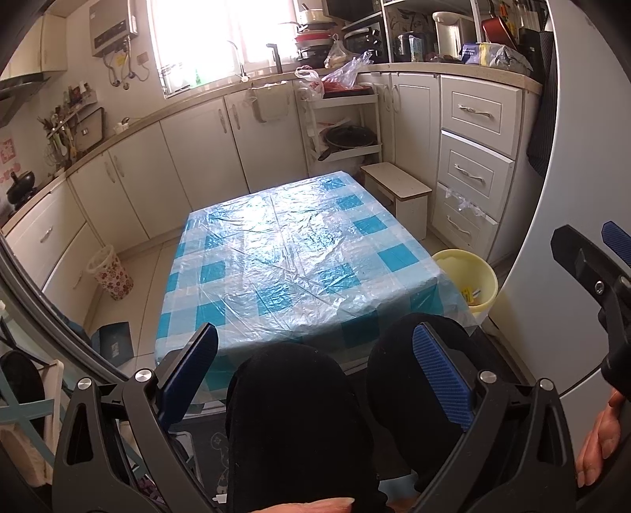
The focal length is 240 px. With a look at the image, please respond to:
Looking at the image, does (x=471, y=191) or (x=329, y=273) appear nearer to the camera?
(x=329, y=273)

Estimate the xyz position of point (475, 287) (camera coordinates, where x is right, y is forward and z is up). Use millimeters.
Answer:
(488, 615, -95)

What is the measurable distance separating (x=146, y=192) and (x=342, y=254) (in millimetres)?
1292

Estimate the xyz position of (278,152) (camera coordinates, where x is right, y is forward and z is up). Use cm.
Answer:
(-19.8, 125.5, 57.9)

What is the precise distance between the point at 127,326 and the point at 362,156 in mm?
1493

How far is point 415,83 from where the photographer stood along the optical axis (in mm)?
724

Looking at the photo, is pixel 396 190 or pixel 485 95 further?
pixel 396 190

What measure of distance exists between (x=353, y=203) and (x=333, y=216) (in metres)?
0.069

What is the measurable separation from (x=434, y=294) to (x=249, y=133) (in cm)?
119.7

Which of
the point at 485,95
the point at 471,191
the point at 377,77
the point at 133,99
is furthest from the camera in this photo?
the point at 133,99

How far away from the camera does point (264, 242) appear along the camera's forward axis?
500mm

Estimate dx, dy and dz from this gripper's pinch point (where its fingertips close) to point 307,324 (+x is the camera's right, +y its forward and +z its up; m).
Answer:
(-0.009, 0.200, -0.060)

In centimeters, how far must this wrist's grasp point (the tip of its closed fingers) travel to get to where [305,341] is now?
20.7

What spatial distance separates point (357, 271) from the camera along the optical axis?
395mm

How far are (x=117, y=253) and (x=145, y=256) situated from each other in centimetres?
25.1

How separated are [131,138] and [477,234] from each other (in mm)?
1682

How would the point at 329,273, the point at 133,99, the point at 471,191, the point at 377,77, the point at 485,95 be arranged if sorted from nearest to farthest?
the point at 329,273 → the point at 485,95 → the point at 471,191 → the point at 377,77 → the point at 133,99

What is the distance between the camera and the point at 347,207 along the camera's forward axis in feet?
1.817

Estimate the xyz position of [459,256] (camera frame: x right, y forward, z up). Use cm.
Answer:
(42.3, 61.8, 0.0)

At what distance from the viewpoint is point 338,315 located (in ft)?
1.095

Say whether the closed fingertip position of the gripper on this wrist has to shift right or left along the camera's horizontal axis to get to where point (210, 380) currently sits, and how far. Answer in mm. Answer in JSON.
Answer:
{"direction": "left", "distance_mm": 153}

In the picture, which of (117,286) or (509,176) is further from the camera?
(117,286)

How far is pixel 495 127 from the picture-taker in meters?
0.482

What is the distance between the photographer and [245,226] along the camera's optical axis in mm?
556

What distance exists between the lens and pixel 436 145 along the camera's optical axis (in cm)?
78.7

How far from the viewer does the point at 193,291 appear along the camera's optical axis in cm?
41.3

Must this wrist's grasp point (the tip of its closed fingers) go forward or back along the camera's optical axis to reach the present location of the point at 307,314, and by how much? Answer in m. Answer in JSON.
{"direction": "forward", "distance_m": 0.213}
